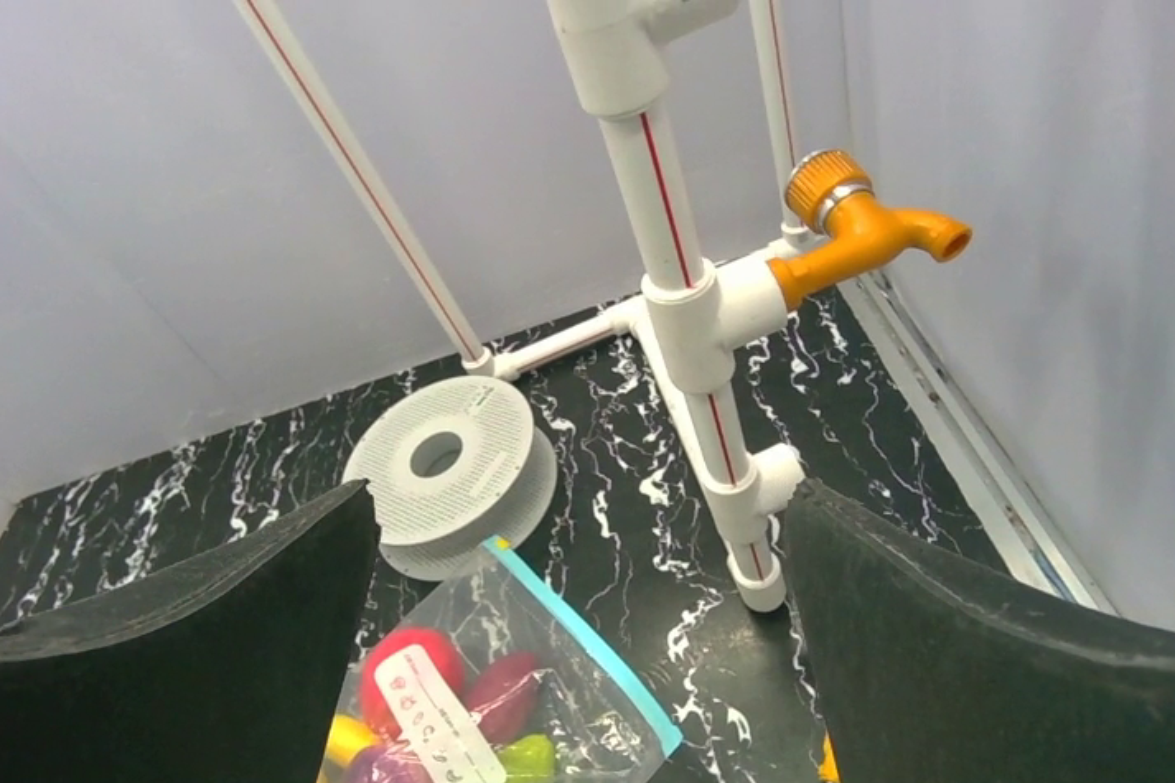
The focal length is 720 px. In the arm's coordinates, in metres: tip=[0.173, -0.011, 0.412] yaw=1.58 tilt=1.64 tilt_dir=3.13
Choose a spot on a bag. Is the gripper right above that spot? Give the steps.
Bag: pixel (491, 701)
Spot straight below the gripper: below the picture
Gap right in the picture ≈ -0.176 m
Gap up in the picture ≈ 0.105 m
Picture right, in the arm's axes = (cos(yaw), sin(yaw)) = (cos(1.58), sin(1.58)) = (-0.009, 1.000)
Picture up, in the arm's axes = (-sin(yaw), cos(yaw)) = (-1.000, -0.009)
Move = gap right × picture right + gap up × picture up = -0.176 × (-0.009, 1.000) + 0.105 × (-1.000, -0.009) = (-0.103, -0.177) m
Goal = tip + move = (0.173, -0.011) + (-0.103, -0.177) = (0.070, -0.188) m
Length of the move = √((-0.103)² + (-0.177)²) = 0.205 m
Lined up (within 0.02 m)? 0.205 ≥ 0.02, so no
